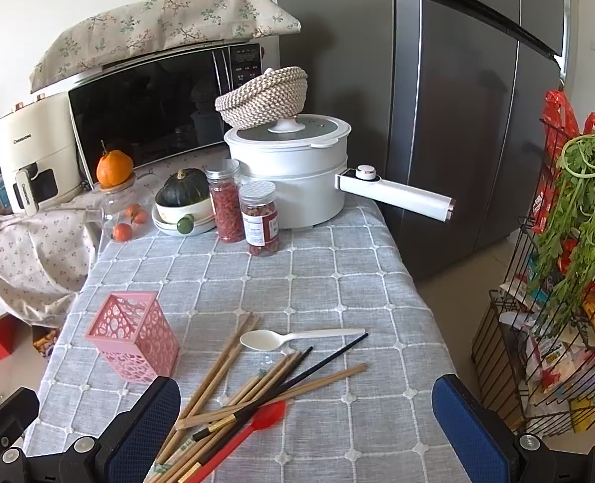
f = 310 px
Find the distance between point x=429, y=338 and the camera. 36.5 centimeters
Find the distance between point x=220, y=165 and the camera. 50.8 centimeters
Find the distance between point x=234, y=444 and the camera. 25.3 centimeters
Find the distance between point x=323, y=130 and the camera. 54.0 centimeters
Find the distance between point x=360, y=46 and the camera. 58.8 centimeters
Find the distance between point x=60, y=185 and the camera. 60.1 centimeters
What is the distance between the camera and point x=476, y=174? 73.2 centimeters
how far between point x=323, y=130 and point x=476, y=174 47.6 centimeters
